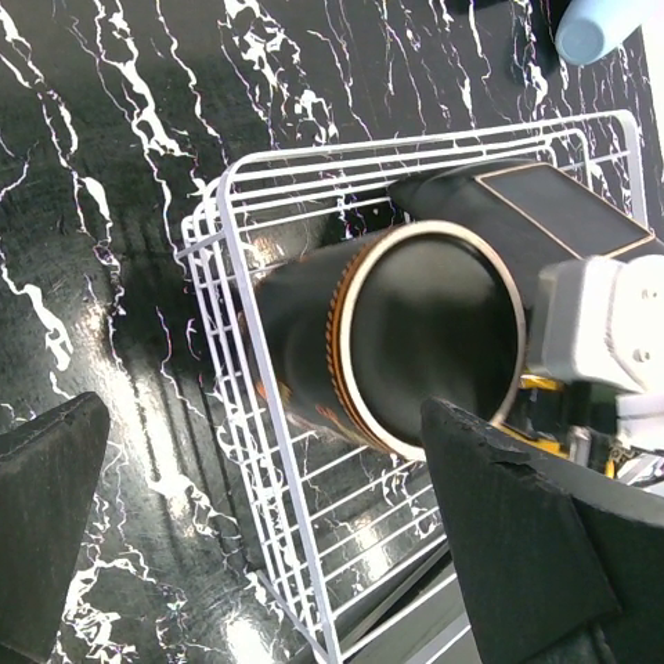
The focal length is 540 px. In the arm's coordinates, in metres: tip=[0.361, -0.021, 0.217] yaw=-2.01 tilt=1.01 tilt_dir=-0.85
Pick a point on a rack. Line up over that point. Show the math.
Rack: pixel (336, 540)
Spot straight below the gripper: (85, 373)
Gap right in the picture ~ 0.198 m
Gap up in the picture ~ -0.135 m
Picture right, in the arm's axes = (cos(yaw), sin(yaw)) = (cos(-2.01), sin(-2.01)) = (-0.425, -0.905)
Picture up, in the arm's axes = (-sin(yaw), cos(yaw)) = (0.905, -0.425)
Move = gap right * picture right + gap up * picture up = 0.198 * (-0.425, -0.905) + (-0.135) * (0.905, -0.425) = (-0.206, -0.122) m
Goal = tip + move = (0.361, -0.021) + (-0.206, -0.122) = (0.155, -0.143) m
Distance to move = sqrt((-0.206)**2 + (-0.122)**2) = 0.239 m
Lined up before moving (within 0.02 m)? 0.239 >= 0.02, so no
